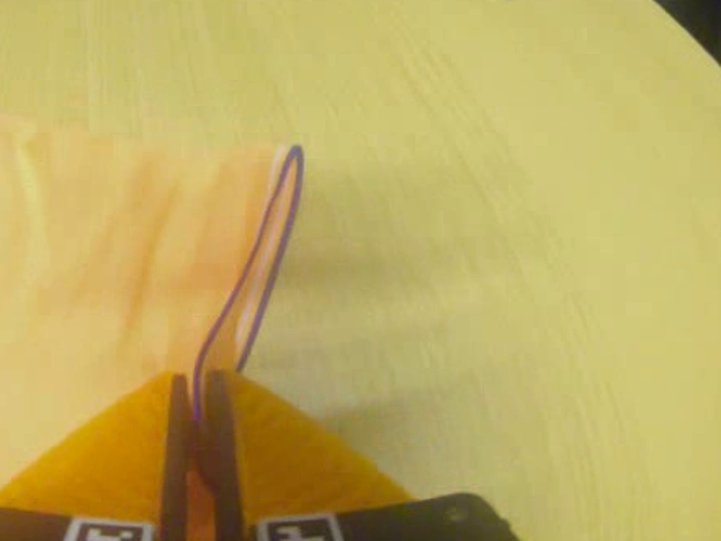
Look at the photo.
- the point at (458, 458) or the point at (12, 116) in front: The point at (458, 458)
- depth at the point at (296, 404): 158 millimeters
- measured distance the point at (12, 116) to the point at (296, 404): 186 millimeters
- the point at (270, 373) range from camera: 162 millimeters
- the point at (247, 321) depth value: 169 millimeters
